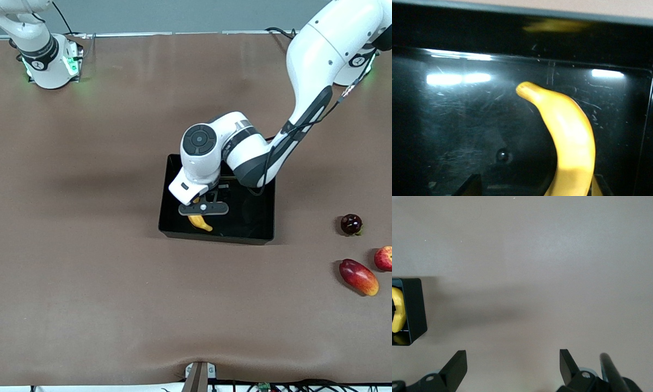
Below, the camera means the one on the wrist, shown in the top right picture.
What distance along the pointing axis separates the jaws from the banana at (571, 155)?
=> About 0.6 cm.
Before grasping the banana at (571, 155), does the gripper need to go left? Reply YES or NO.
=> NO.
